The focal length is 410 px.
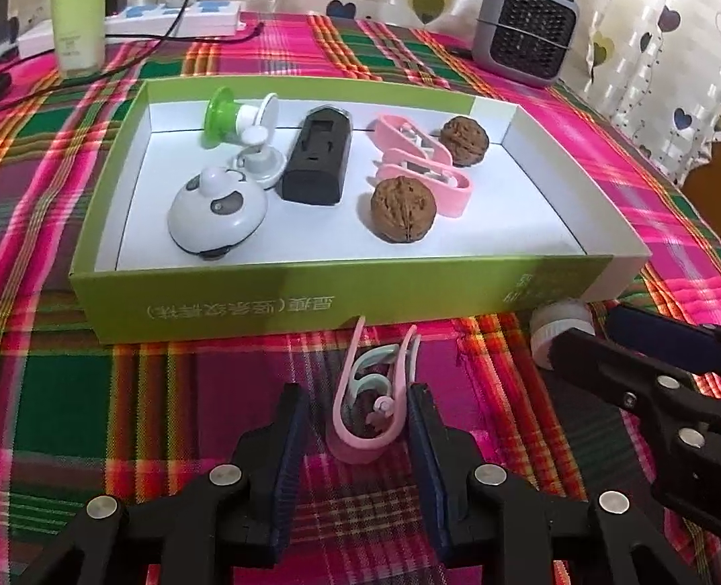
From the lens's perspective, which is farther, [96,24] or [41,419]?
[96,24]

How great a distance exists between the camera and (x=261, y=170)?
0.177m

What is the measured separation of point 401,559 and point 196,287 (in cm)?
9.8

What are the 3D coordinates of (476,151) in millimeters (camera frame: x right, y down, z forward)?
(67, -81, 224)

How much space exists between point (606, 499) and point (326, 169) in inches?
6.27

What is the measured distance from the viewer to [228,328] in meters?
0.129

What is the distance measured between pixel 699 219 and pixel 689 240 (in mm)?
80

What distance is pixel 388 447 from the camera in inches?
4.54

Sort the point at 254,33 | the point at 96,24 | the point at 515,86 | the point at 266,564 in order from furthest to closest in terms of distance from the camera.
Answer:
the point at 515,86 → the point at 254,33 → the point at 96,24 → the point at 266,564

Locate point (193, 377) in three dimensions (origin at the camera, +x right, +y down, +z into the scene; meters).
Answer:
(-0.054, 0.027, 0.124)

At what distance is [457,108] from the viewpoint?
244 millimetres

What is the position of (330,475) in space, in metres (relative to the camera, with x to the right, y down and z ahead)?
(-0.009, 0.054, 0.114)

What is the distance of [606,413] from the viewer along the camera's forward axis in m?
0.146

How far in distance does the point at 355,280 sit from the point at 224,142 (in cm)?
13.3

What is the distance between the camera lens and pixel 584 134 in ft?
1.169

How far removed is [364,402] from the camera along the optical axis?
0.423 ft

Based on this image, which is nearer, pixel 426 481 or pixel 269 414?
pixel 426 481

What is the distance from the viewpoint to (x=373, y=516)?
108 mm

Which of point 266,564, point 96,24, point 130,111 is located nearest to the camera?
point 266,564

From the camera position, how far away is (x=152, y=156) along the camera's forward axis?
7.50 inches

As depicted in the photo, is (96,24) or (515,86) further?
(515,86)

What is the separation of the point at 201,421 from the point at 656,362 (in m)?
0.143

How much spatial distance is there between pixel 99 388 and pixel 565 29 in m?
0.523
